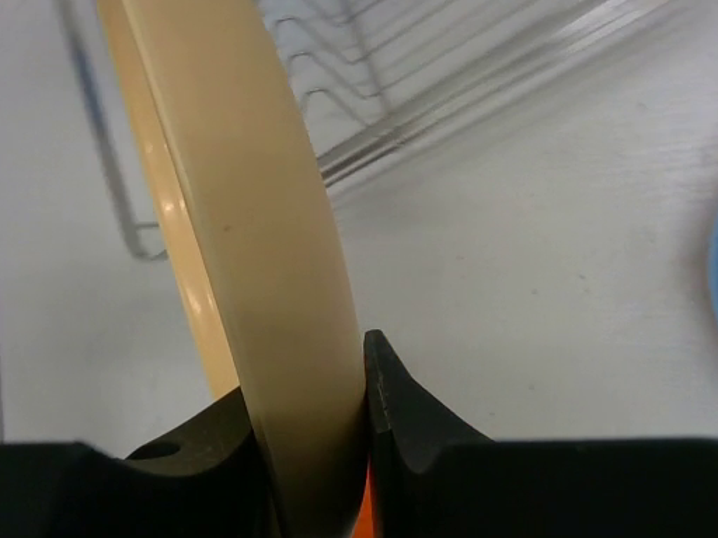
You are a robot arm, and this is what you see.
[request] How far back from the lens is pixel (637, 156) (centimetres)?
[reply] 33.2 centimetres.
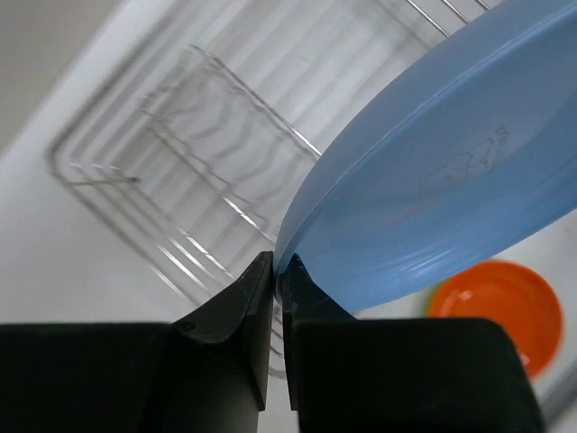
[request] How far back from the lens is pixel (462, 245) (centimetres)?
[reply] 21.9 centimetres.
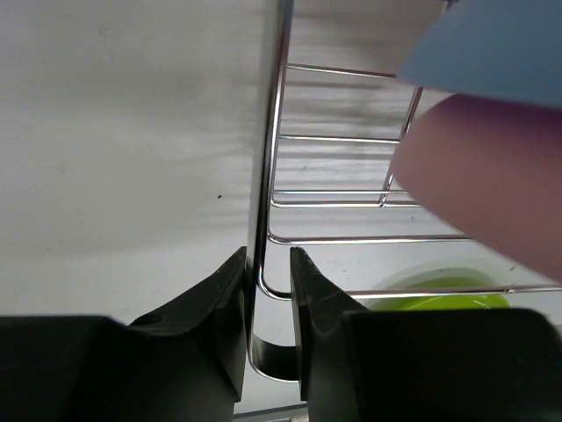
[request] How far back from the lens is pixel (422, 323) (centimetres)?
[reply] 3.3 centimetres.
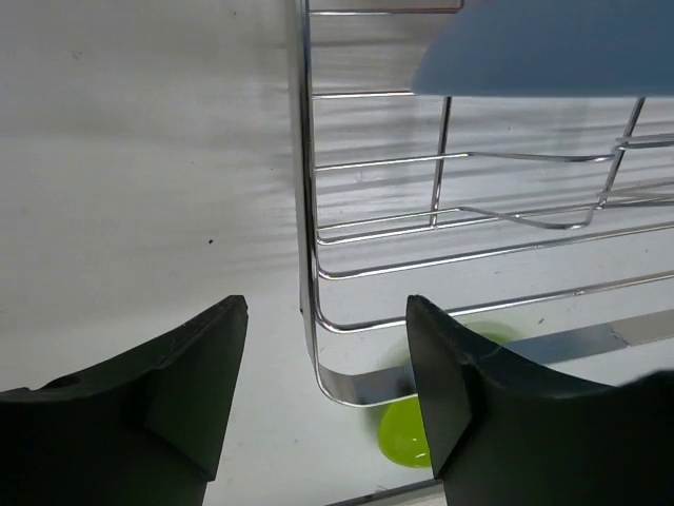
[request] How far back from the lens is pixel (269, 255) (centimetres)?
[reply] 23.1 centimetres.
